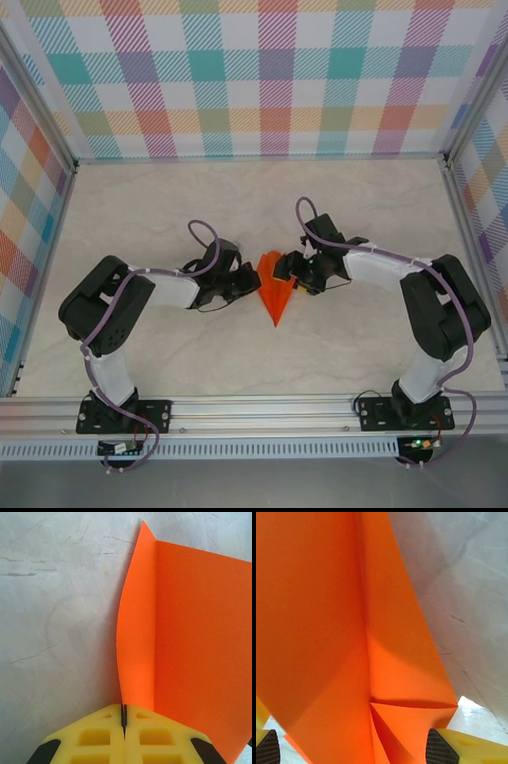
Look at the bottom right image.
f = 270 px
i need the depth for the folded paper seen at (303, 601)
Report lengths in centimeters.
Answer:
About 8.5cm from the camera.
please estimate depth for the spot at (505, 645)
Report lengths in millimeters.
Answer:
Estimated at 95mm.
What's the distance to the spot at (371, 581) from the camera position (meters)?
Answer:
That's 0.101m.
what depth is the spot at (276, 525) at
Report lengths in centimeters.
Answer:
Looks like 7.4cm.
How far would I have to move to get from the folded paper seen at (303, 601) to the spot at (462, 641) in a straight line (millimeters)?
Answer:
approx 59mm
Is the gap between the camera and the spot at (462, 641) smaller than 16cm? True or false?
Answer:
True
